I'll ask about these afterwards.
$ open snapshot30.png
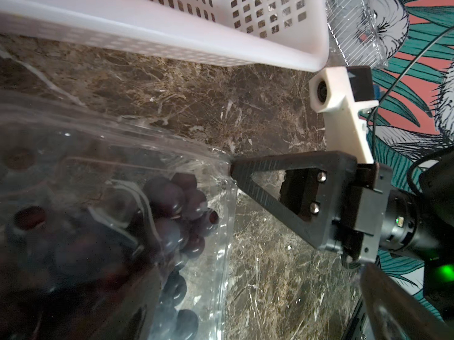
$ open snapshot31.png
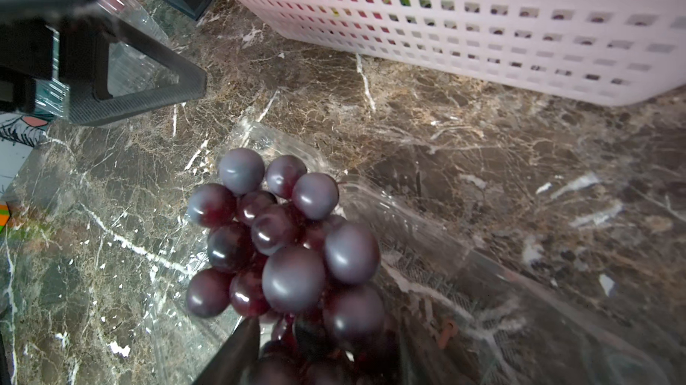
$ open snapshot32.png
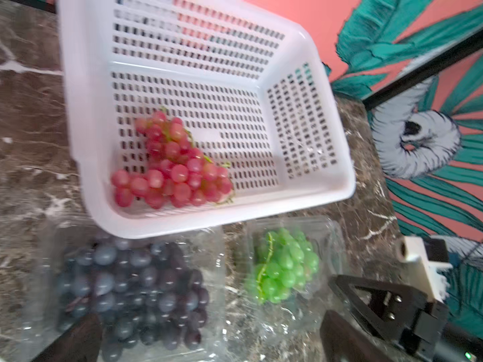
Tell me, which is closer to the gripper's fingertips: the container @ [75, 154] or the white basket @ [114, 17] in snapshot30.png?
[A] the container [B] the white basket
B
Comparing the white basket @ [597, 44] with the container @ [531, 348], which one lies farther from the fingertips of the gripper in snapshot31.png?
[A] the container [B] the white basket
B
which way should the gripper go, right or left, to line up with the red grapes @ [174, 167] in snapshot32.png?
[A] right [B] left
B
